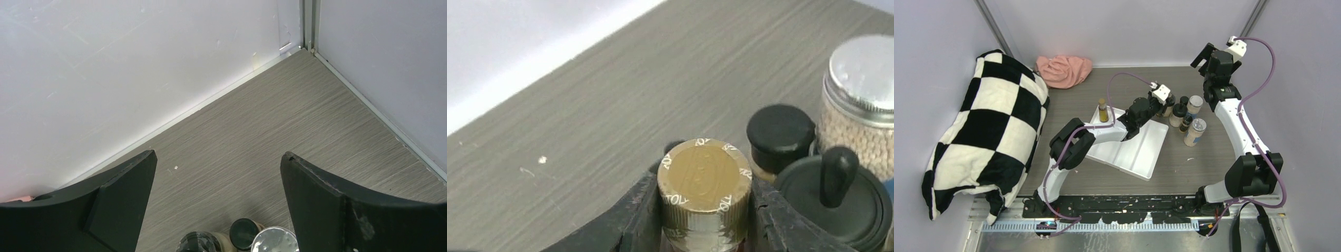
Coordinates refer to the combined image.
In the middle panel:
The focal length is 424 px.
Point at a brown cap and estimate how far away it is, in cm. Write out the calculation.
Location: (704, 184)
Opposite edges: (660, 193), (747, 201)
Size in pixels = √((747 − 660)² + (201 − 193)²) = 87 px
Real size ≈ 2.5 cm
Depth = focal length × real size / size in pixels = 424 × 2.5 / 87 = 12.2 cm
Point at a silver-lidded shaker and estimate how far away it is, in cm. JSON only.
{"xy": [881, 104], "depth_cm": 20.4}
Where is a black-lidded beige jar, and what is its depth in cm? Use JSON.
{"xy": [833, 197], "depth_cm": 20.2}
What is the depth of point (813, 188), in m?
0.218
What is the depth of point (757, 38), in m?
0.485
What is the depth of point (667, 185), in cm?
12.1
